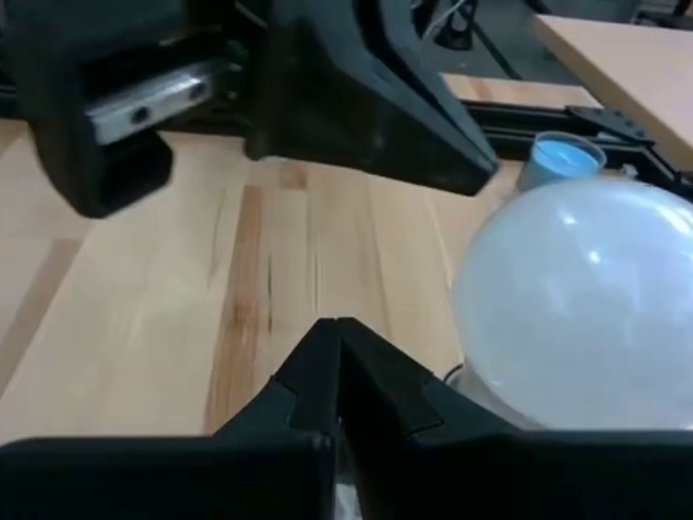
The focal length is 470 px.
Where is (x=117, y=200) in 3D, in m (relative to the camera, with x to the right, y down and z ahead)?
(-0.067, -0.017, 0.131)

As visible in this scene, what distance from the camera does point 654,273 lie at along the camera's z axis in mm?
112

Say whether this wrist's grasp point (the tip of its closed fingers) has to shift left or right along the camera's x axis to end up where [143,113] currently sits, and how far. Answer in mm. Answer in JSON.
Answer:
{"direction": "left", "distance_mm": 54}

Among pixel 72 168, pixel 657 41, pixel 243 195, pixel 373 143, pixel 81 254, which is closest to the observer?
pixel 72 168

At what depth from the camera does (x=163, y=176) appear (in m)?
0.14

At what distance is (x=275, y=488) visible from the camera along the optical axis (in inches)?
1.36

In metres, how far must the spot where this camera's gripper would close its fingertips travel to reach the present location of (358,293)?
0.17

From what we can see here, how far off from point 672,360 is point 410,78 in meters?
0.10

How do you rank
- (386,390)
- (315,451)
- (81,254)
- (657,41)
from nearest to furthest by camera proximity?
(315,451) → (386,390) → (81,254) → (657,41)

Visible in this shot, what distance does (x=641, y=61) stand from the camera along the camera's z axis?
0.65 meters

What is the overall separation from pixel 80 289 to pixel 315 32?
19.8 centimetres

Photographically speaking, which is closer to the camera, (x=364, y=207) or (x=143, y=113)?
(x=143, y=113)

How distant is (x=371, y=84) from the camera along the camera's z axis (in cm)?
13.9

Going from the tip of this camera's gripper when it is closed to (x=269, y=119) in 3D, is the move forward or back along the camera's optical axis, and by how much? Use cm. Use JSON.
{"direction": "forward", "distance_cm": 4.0}

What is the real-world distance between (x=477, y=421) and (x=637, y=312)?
6.7 cm

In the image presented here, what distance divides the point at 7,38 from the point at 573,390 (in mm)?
147

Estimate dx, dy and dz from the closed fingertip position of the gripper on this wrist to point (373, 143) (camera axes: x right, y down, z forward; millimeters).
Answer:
(8, -55, 42)

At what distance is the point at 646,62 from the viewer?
0.65m

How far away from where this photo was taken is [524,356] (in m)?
0.12

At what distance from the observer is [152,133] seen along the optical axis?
145 millimetres

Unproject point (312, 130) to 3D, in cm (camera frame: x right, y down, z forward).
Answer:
(-1.2, -4.4, 15.9)

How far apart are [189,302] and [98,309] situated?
0.05 metres

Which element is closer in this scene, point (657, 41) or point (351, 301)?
point (351, 301)

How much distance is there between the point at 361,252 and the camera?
30.4 cm

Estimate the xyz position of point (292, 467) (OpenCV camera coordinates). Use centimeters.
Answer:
(-0.4, 1.5, 3.4)

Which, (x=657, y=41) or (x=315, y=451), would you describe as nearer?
(x=315, y=451)

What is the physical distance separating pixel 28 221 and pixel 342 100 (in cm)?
24.0
